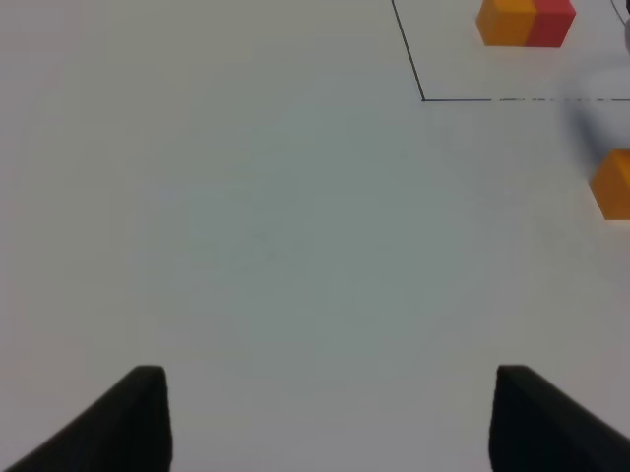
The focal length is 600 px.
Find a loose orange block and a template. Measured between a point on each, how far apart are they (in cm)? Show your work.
Loose orange block: at (612, 183), depth ≈ 38.1 cm
Template: at (453, 74), depth ≈ 46.8 cm
Offset across the image ≈ 12.4 cm
Depth offset = 46.8 − 38.1 = 8.7 cm
Straight-line distance = √(offset across the image² + depth offset²) = √(12.4² + 8.7²) = 15.1 cm
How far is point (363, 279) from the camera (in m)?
0.344
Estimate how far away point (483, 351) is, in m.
0.322
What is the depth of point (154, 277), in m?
0.334
